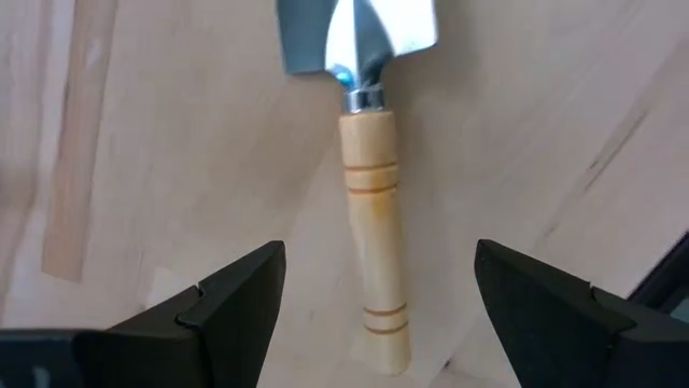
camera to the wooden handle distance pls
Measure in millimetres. Roughly 114 mm.
